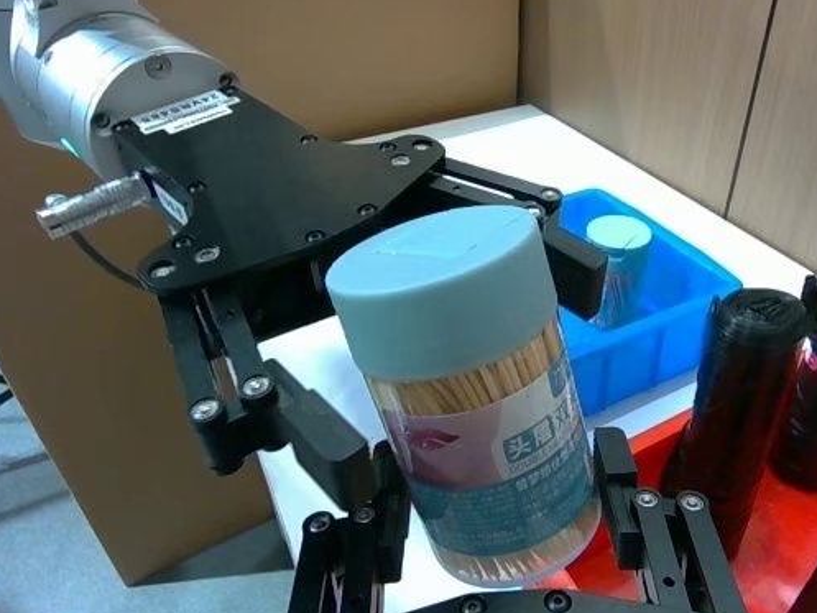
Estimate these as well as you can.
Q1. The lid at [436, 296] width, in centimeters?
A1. Approximately 4.2 cm.

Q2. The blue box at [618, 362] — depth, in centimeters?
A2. 42.6 cm.

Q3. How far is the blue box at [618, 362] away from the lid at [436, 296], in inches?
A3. Just about 12.9 in.

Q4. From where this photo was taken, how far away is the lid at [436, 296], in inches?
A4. About 4.6 in.

